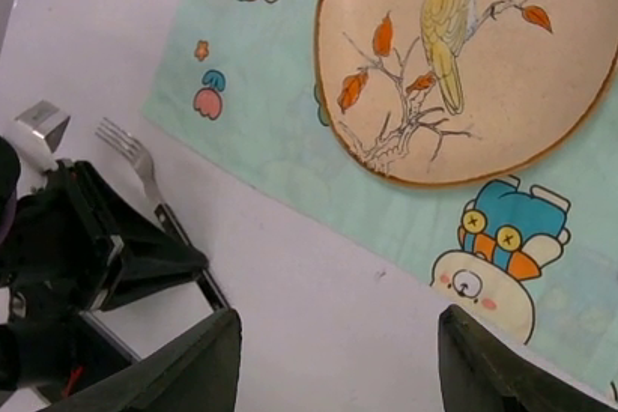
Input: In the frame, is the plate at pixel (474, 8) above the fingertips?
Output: yes
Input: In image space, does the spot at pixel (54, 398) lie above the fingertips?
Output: no
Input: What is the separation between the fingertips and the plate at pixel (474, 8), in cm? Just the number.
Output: 26.9
